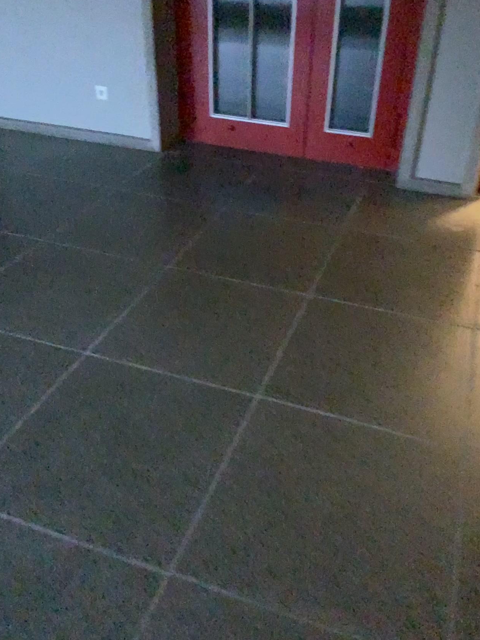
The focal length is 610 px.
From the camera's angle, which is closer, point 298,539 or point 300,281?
point 298,539

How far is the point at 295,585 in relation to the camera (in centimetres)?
151

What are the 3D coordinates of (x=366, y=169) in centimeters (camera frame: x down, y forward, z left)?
(-94, 376, -79)

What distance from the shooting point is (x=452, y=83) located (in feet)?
10.5

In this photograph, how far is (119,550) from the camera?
1.59 meters

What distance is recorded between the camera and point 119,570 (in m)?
1.54

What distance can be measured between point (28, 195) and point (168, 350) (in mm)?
1684

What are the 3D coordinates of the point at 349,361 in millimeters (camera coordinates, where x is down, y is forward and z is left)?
(152, 2234, -402)

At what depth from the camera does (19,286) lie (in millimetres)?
2627

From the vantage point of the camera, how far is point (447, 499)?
1730 millimetres

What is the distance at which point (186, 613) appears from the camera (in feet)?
4.76

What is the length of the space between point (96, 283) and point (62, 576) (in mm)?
1386

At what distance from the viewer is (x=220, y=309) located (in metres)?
2.49

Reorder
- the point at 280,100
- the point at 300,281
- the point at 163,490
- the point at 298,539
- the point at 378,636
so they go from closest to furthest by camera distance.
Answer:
the point at 378,636 → the point at 298,539 → the point at 163,490 → the point at 300,281 → the point at 280,100

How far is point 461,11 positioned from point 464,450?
2292 mm

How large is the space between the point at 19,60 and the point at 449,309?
3.30 m

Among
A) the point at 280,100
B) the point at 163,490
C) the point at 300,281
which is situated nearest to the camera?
the point at 163,490

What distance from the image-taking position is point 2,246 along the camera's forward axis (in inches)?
115

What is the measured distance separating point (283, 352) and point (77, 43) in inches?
108

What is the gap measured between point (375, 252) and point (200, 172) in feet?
4.49

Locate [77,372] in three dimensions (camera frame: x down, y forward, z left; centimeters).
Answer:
(19, 217, 58)

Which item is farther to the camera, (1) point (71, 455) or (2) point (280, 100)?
(2) point (280, 100)

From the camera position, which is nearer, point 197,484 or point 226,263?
point 197,484
